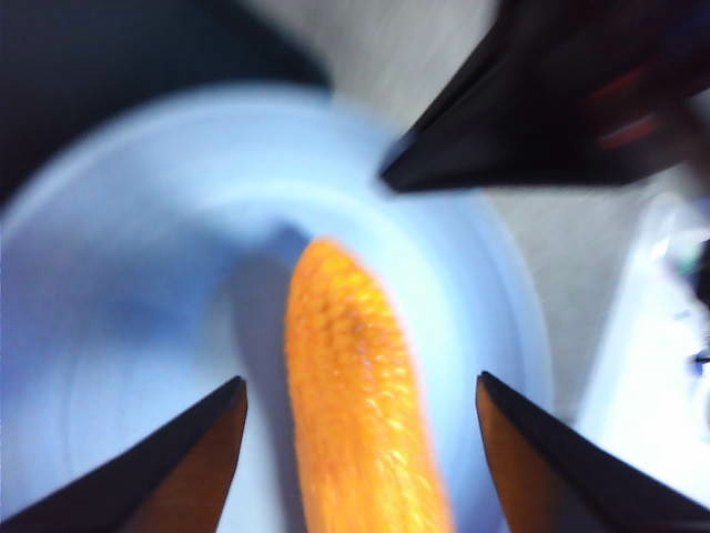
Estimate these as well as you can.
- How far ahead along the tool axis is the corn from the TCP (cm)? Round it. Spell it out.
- Two centimetres
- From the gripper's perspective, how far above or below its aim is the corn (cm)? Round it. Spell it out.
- Down: five centimetres
